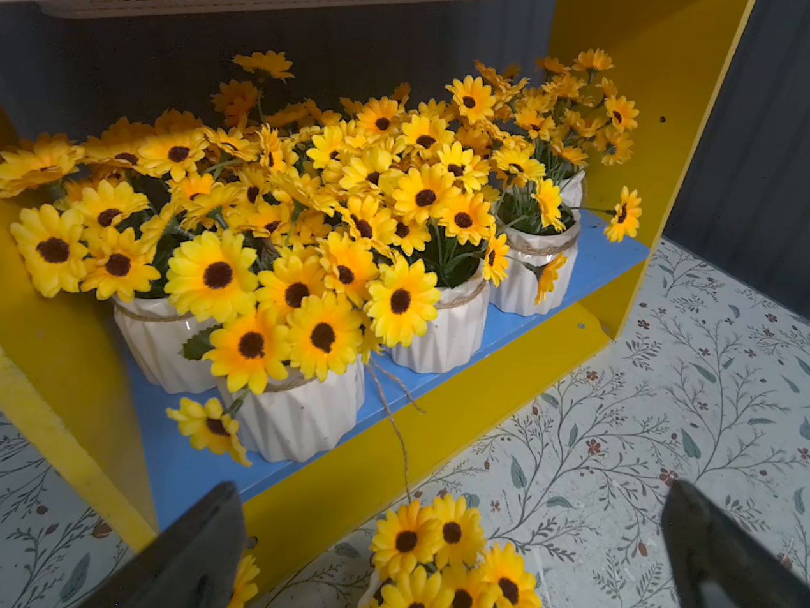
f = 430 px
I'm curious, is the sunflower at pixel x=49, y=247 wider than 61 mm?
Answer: No.
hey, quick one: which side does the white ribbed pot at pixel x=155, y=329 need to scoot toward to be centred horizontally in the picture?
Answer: right
